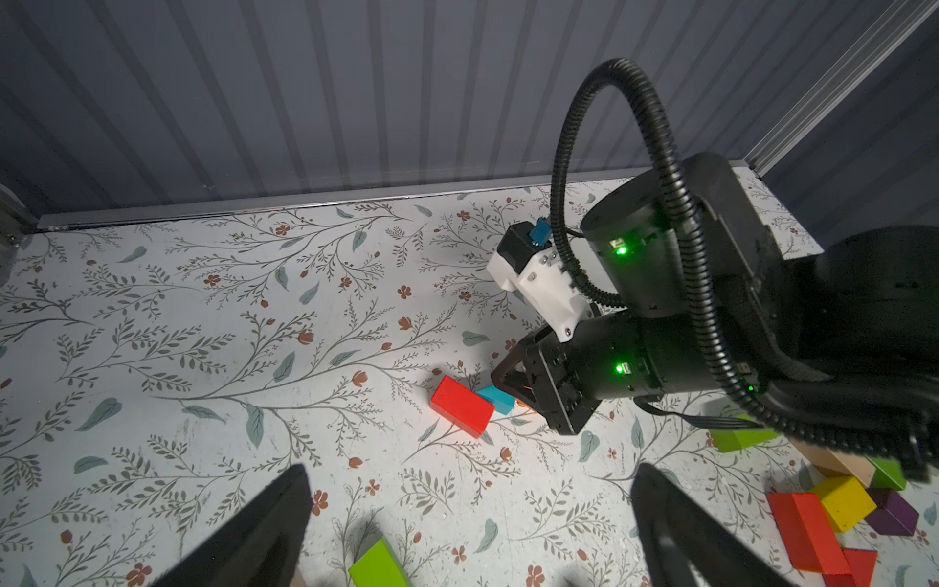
Input: Can you see if the teal block @ (503, 402) is left of the fingertips?
Output: no
Input: Gripper needs to go left or right to reach the green brick @ (731, 441)? Reply in plain English.
Output: Relative to the gripper, the green brick @ (731, 441) is on the right.
Input: How much reach is still needed along the approach axis to get level with the teal block @ (503, 402)? Use centimetres. Reply in plain English.
Output: The approach depth from the fingertips to the teal block @ (503, 402) is about 18.3 cm.
